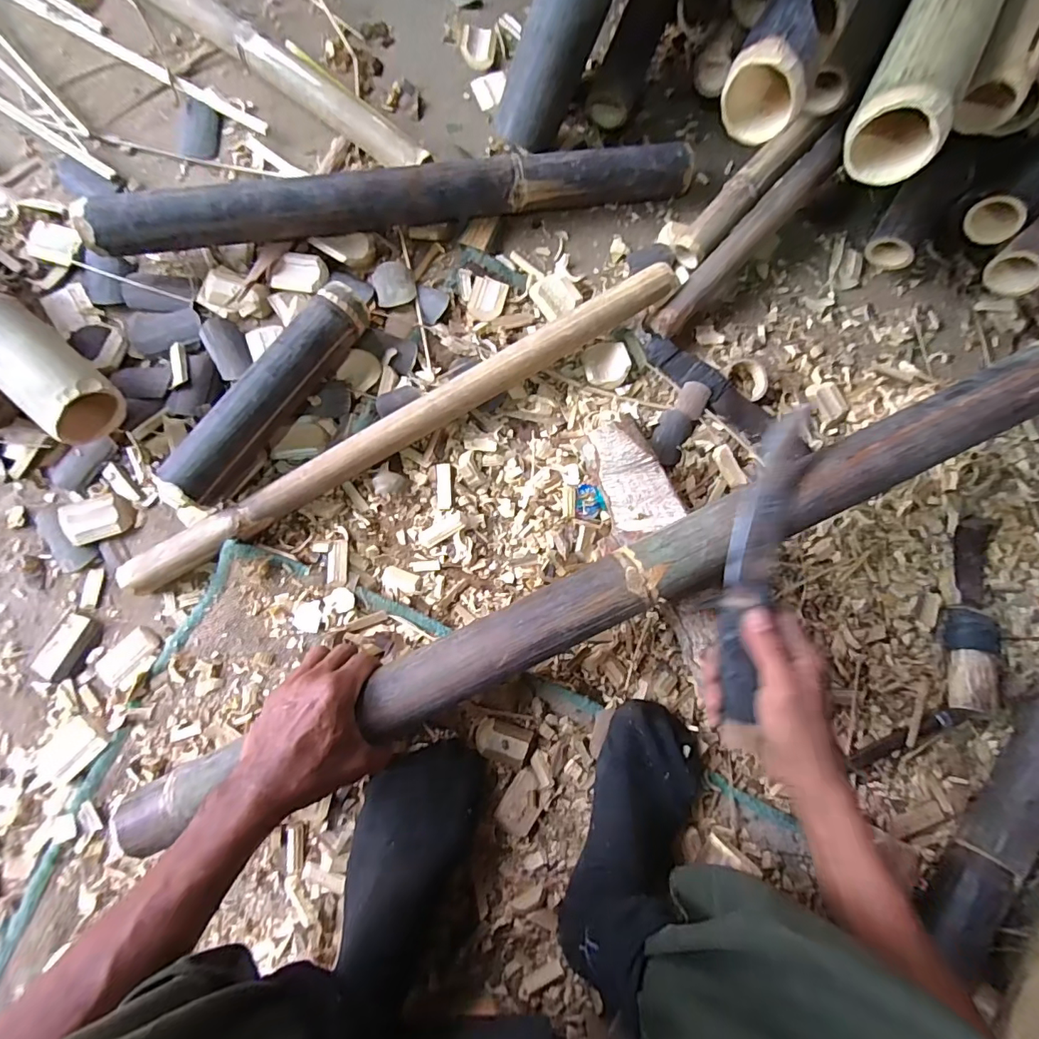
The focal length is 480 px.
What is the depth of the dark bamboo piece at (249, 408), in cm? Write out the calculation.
Edges: (363, 298), (180, 502)
True size ≈ 28.3 cm
Apparent size = sqrt((363 - 180)^2 + (502 - 298)^2) = 274 px
Depth = focal length * true size / apparent size = 480 * 28.3 / 274 = 49.6 cm
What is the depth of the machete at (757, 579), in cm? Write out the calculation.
Edges: (798, 407), (733, 749)
True size ≈ 30.0 cm
Apparent size = sqrt((798 - 733)^2 + (749 - 407)^2) = 348 px
Depth = focal length * true size / apparent size = 480 * 30.0 / 348 = 41.4 cm
